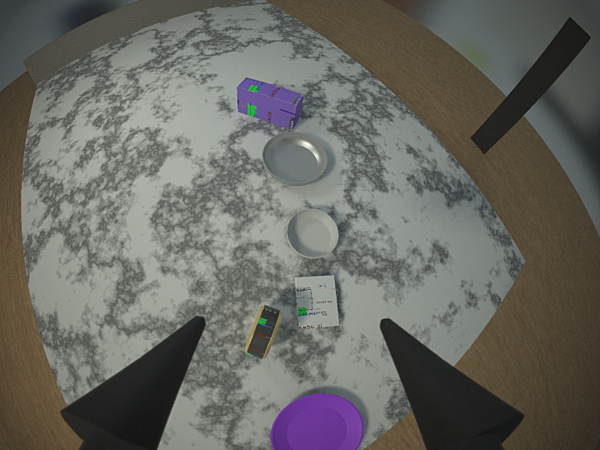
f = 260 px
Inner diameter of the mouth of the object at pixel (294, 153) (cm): 13.6 cm
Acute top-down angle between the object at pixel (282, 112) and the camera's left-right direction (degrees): 21 degrees
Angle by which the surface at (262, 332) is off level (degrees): 1 degree
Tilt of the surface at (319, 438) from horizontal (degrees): 0 degrees
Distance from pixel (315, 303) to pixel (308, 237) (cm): 12.8 cm
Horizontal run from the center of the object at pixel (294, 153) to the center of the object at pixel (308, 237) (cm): 17.6 cm
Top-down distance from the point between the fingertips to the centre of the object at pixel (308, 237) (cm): 18.8 cm
